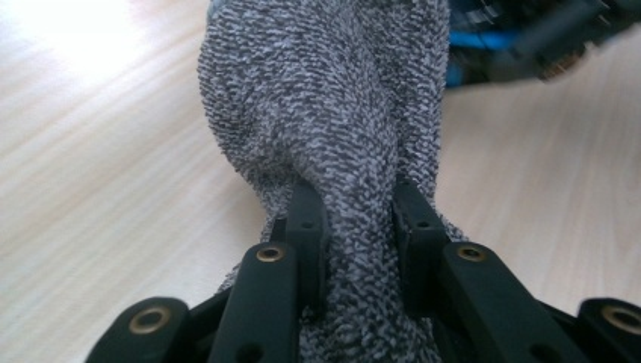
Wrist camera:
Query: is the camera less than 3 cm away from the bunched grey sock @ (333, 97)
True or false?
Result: False.
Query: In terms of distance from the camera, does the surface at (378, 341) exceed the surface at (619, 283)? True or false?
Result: False.
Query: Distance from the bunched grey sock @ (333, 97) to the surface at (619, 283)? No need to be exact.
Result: 21 cm.
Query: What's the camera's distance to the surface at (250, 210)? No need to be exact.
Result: 17 cm.
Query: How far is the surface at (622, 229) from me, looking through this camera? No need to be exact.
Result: 21 cm.
